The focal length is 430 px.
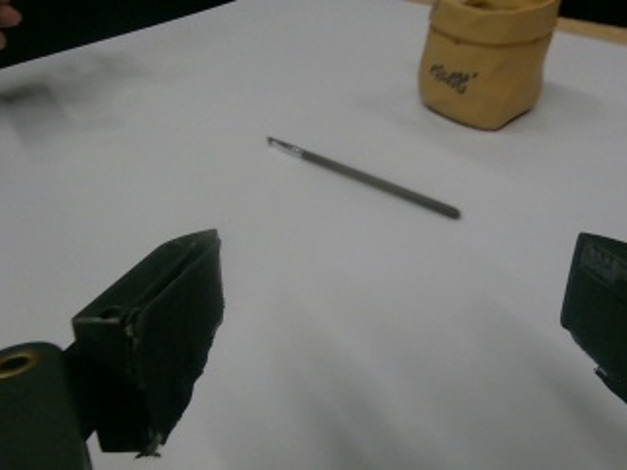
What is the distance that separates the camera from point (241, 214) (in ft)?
0.842

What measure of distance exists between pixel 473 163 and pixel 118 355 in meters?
0.240

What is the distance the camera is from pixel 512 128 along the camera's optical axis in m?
0.279

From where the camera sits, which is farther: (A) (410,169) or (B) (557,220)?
(A) (410,169)

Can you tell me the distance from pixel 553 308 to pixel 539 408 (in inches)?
1.86

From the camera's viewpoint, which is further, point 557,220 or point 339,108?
point 339,108

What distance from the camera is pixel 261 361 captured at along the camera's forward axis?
18.2cm

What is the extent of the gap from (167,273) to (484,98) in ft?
0.826

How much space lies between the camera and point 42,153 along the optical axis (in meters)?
0.350

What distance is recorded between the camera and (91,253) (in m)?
0.252

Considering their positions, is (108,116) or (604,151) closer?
(604,151)

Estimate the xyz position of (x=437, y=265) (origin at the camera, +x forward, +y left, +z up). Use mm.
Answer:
(204, -61, -15)

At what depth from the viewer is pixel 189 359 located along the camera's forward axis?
0.078 meters

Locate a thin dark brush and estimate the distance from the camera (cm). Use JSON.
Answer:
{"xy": [363, 177], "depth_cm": 26.1}

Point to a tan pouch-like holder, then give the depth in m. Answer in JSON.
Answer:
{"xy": [488, 59], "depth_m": 0.249}

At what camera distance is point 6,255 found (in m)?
0.262

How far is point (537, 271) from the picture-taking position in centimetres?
19.1

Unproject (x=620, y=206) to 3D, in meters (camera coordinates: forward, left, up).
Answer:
(0.211, -0.162, 0.015)

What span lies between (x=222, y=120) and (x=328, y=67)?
0.388ft
